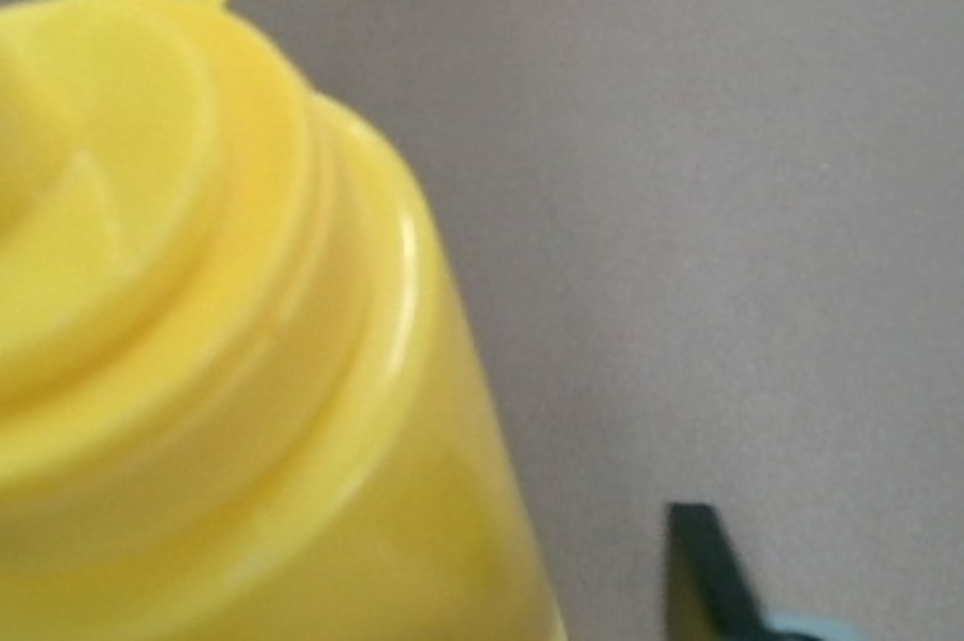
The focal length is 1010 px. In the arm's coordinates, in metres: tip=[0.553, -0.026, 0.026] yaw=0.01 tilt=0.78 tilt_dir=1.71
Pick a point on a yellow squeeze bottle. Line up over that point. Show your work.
Yellow squeeze bottle: at (100, 363)
Where the gripper would land: (437, 540)
Gap right in the picture ≈ 0.004 m
Gap up in the picture ≈ -0.028 m (measured in the arm's xy plane; from this camera angle, the point appears above the landing spot)
Picture right, in the arm's axes = (cos(yaw), sin(yaw)) = (cos(0.01), sin(0.01)) = (1.000, 0.010)
Picture up, in the arm's axes = (-sin(yaw), cos(yaw)) = (-0.010, 1.000)
Move = gap right · picture right + gap up · picture up = 0.004 · (1.000, 0.010) + (-0.028) · (-0.010, 1.000) = (0.004, -0.028) m
Goal = tip + move = (0.553, -0.026) + (0.004, -0.028) = (0.557, -0.054) m
Distance to move = √(0.004² + (-0.028)²) = 0.028 m
Lined up to begin with (within 0.02 m)? 0.028 ≥ 0.02, so no
